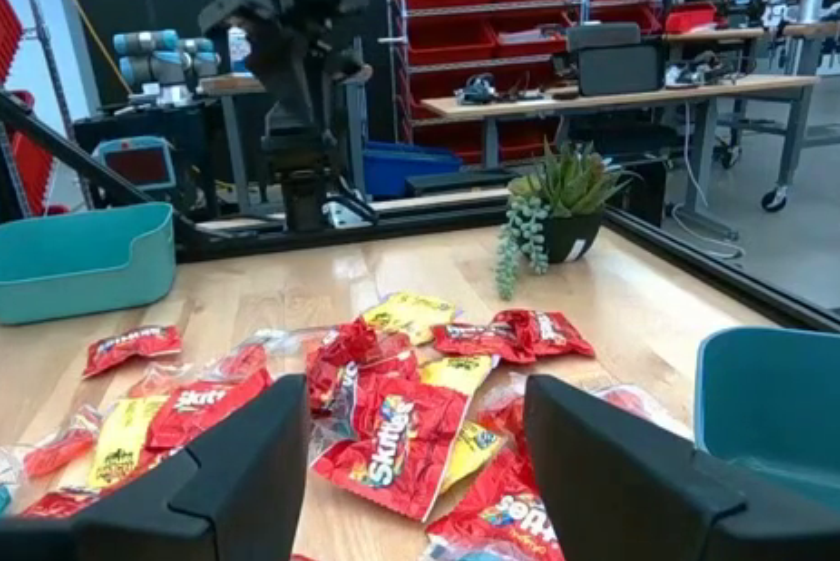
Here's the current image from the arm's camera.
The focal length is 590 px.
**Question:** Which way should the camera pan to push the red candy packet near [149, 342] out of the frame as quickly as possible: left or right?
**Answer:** right

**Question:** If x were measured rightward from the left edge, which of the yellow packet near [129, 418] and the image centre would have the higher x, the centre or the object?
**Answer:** the centre

